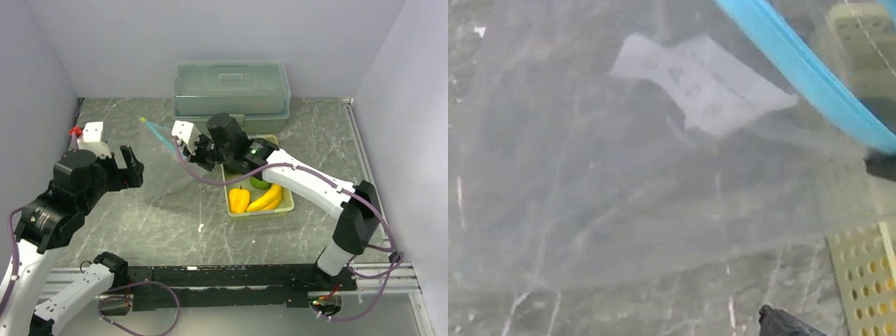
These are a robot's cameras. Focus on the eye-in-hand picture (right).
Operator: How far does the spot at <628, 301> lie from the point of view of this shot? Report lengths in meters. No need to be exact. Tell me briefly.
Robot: The spot at <628, 301> has a depth from the camera of 0.46 meters.
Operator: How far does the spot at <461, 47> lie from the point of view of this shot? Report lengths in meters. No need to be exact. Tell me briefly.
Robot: The spot at <461, 47> has a depth from the camera of 0.49 meters.
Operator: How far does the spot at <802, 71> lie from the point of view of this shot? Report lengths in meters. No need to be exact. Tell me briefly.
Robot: The spot at <802, 71> has a depth from the camera of 0.24 meters.
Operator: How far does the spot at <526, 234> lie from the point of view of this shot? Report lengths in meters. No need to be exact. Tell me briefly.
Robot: The spot at <526, 234> has a depth from the camera of 0.45 meters.
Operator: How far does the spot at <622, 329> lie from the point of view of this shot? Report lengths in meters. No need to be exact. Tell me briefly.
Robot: The spot at <622, 329> has a depth from the camera of 0.45 meters.
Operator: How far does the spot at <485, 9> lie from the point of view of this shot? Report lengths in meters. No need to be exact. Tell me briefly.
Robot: The spot at <485, 9> has a depth from the camera of 0.51 meters.
